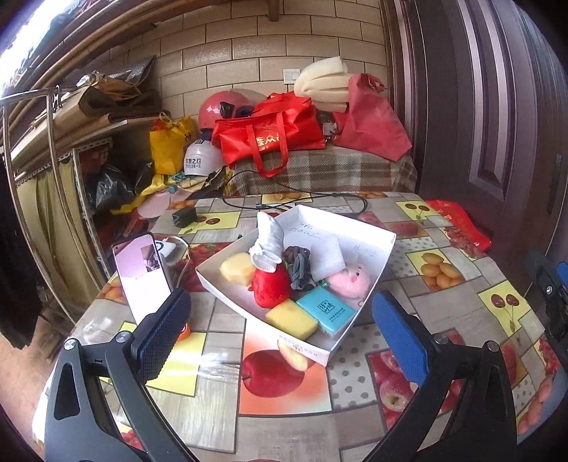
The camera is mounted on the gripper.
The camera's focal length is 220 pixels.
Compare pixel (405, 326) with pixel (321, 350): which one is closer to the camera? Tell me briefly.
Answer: Pixel (405, 326), by the look of it.
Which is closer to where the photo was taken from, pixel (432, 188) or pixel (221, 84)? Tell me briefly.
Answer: The closer one is pixel (432, 188).
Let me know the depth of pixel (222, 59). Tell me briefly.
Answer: Pixel (222, 59) sits about 0.815m away.
